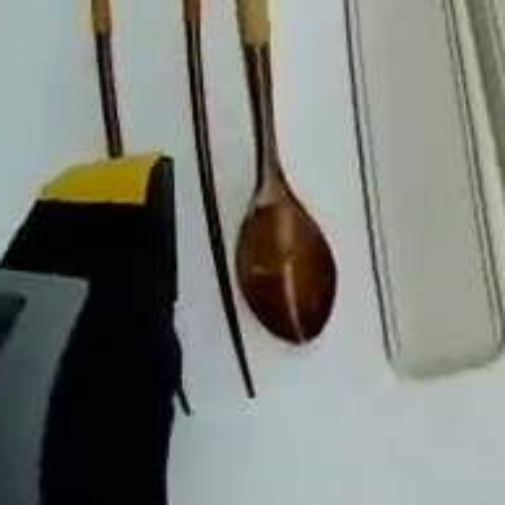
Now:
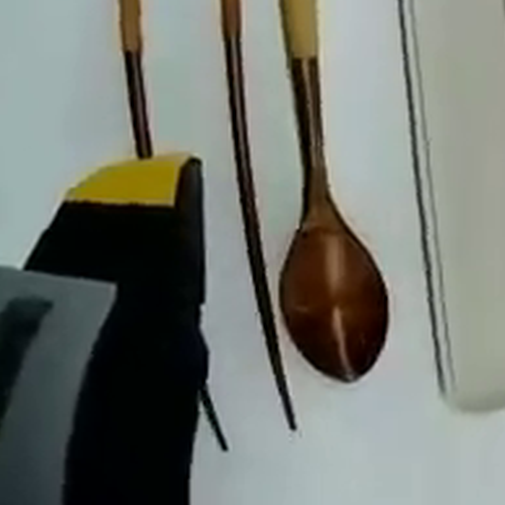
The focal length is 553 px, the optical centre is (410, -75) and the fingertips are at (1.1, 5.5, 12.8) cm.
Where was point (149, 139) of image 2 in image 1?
[117, 122]
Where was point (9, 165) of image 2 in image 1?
out of view
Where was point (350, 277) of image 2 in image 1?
[300, 248]
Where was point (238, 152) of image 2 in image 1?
[197, 130]
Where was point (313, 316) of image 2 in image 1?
[267, 284]
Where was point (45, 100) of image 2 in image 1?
[21, 84]
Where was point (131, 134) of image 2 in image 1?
[101, 117]
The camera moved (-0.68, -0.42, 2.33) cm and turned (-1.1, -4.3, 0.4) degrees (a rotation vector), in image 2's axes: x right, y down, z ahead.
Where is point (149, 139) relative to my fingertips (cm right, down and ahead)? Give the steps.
Same point in image 1: (117, 122)
Lens distortion: large, but it has little effect on this depth
Corrected for the turn = (117, 122) rotated by (1.1, 4.3, -0.4) degrees = (171, 105)
Shift in y = 105 − 139 = -34 px
Pixels from centre = 105 − (-75) = 180 px
Depth = (focal length × move down − pixels from centre × move ahead) / shift = (553 × (-0.42) − 180 × 2.33) / (-34) = (-232.26 − 419.4) / (-34) = -651.66 / (-34) = 19.2 cm
Right of the camera ≈ -10.5 cm
Down from the camera ≈ 8.6 cm
Offset = (right, down, depth) − fingertips = (-10.5, 8.6, 19.2) − (1.1, 5.5, 12.8) = (-11.6, 3.1, 6.4) cm
If I closed now, would that point be between the fingertips? no
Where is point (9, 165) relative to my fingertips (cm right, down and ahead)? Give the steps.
Same point in image 1: out of view, so can't triangulate
Estimated depth ≈ 16.4 cm
Right of the camera ≈ -16.3 cm
Down from the camera ≈ 9.8 cm
Offset = (right, down, depth) − fingertips = (-16.3, 9.8, 16.4) − (1.1, 5.5, 12.8) = (-17.4, 4.3, 3.6) cm
If I closed now, would that point be between the fingertips? no
